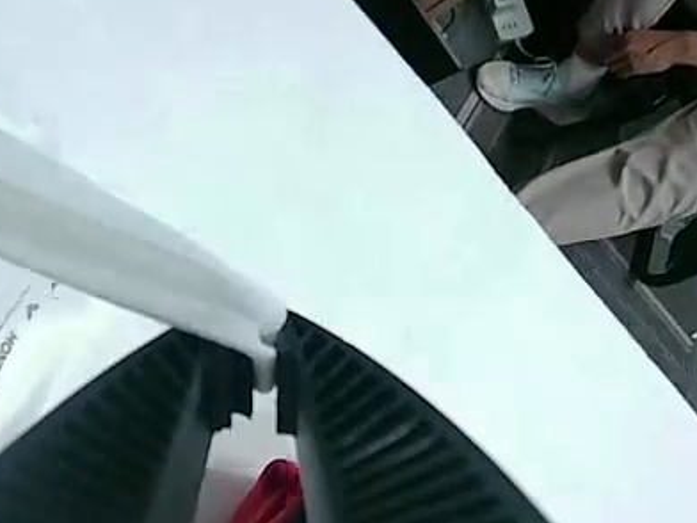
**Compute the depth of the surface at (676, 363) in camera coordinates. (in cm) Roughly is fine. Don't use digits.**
one hundred seventy-five centimetres

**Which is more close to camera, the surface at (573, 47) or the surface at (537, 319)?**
the surface at (537, 319)

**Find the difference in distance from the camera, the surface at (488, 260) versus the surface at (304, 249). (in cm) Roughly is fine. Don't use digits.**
seven centimetres

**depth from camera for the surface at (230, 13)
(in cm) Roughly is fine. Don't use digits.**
thirty-six centimetres

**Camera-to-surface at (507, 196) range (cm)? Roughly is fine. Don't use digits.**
forty-five centimetres

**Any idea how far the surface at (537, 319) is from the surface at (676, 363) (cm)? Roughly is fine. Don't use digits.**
one hundred forty-five centimetres

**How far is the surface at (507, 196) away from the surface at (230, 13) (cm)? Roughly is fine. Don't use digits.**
eighteen centimetres

